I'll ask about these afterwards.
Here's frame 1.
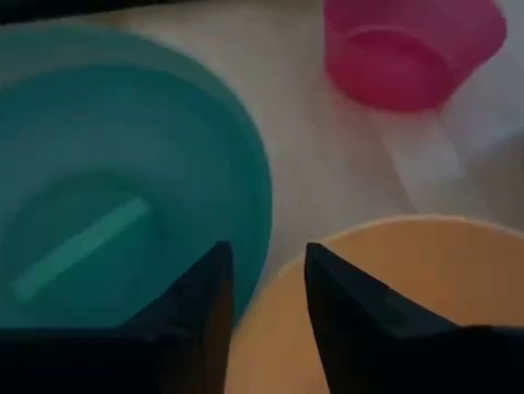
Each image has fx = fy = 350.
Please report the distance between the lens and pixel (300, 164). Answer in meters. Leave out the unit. 0.240
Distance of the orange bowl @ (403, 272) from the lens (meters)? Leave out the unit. 0.161
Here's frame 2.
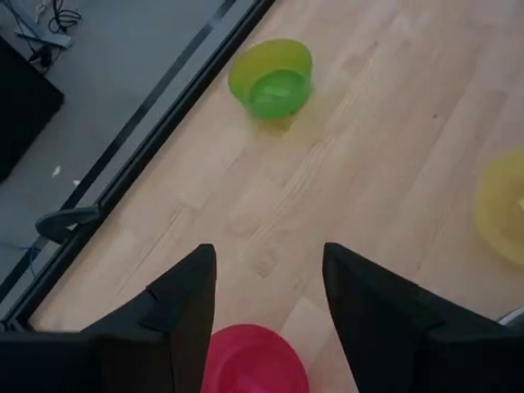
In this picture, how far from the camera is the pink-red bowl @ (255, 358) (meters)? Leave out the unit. 0.361
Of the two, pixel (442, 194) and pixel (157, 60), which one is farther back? pixel (157, 60)
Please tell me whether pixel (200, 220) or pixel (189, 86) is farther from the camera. pixel (189, 86)
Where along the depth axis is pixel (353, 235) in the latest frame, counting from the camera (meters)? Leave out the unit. 0.398
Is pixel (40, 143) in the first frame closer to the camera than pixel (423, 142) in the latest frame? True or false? True
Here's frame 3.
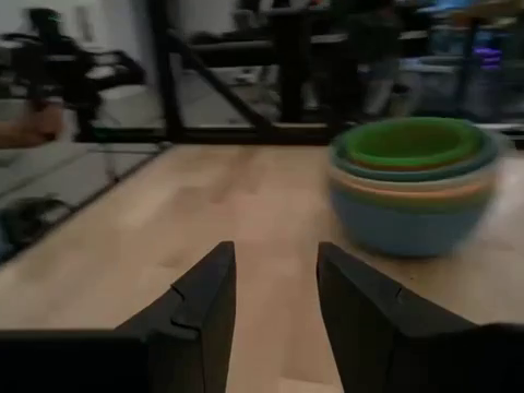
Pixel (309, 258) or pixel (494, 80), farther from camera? pixel (494, 80)
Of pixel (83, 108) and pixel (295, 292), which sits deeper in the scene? pixel (83, 108)
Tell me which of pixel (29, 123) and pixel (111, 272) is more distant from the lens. pixel (29, 123)
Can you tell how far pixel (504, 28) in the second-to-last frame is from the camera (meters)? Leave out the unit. 0.469
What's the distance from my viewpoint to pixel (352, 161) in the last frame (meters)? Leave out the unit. 0.380
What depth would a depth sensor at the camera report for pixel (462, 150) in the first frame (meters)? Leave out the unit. 0.251
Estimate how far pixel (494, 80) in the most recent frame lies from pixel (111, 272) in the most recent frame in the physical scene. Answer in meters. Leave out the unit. 2.816
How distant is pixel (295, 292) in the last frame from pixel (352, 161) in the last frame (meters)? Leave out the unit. 0.149
